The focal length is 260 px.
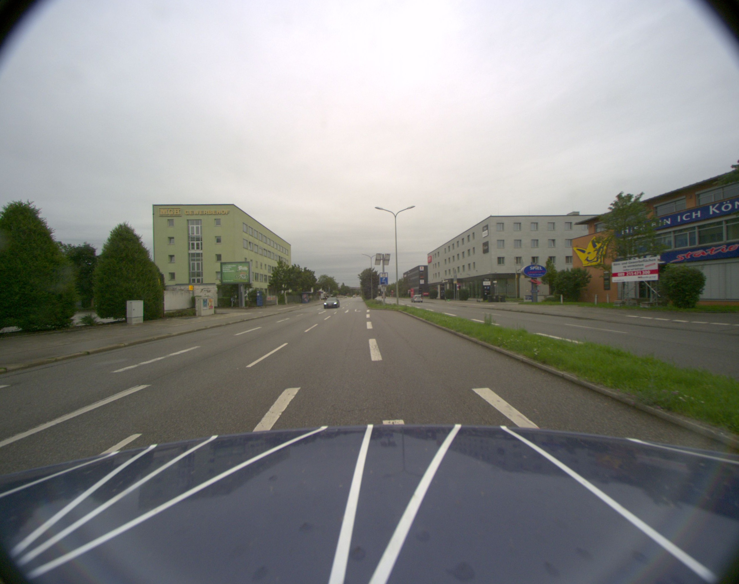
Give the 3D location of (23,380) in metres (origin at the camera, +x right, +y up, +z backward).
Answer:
(-8.28, -2.04, -6.18)

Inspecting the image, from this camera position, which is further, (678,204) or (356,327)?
(678,204)

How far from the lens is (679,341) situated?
8769 mm

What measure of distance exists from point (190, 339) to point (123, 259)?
9.43 metres

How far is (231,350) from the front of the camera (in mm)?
8839

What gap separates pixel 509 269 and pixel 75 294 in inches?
2081

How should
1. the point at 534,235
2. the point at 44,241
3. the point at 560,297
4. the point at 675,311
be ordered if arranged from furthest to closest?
the point at 534,235
the point at 560,297
the point at 675,311
the point at 44,241

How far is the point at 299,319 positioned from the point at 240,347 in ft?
33.6

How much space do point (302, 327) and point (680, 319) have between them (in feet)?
65.1

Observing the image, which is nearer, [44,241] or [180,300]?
[44,241]

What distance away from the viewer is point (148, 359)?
794cm

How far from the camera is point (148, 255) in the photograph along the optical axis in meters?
17.5

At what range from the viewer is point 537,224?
47.6 meters

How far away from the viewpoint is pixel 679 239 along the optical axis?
71.9 ft

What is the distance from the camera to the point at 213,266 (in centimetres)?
4894

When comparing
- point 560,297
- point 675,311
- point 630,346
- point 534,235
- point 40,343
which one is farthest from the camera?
point 534,235

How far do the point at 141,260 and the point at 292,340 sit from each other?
543 inches

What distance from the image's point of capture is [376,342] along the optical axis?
9.12 meters

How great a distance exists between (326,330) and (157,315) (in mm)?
12939

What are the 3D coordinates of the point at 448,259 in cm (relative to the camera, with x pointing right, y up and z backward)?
(2121, 965, -7106)

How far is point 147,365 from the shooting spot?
7184 millimetres

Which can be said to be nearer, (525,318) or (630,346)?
(630,346)

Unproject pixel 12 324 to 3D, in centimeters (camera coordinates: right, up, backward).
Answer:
(-1493, -123, -1082)
